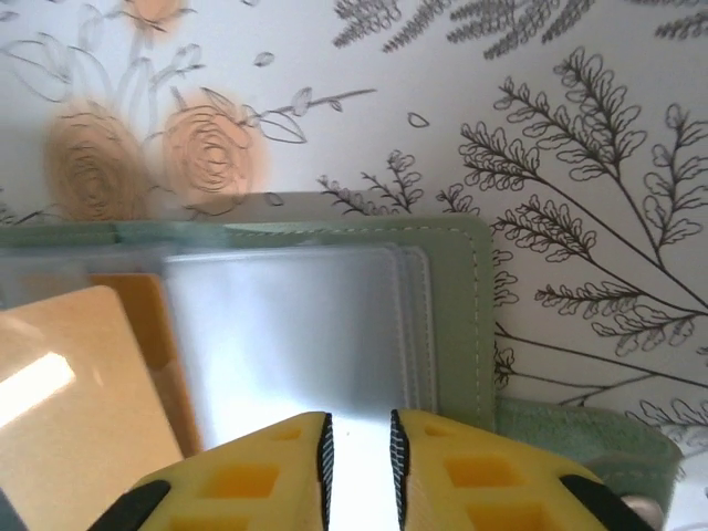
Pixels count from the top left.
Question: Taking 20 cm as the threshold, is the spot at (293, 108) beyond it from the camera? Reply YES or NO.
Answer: NO

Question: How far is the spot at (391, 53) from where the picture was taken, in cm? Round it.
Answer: Depth: 8 cm.

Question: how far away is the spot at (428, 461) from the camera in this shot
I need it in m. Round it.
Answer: The spot at (428, 461) sits about 0.07 m away.

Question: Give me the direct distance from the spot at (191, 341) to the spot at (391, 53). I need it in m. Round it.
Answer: The distance is about 0.08 m.

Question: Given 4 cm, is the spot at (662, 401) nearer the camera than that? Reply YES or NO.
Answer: NO

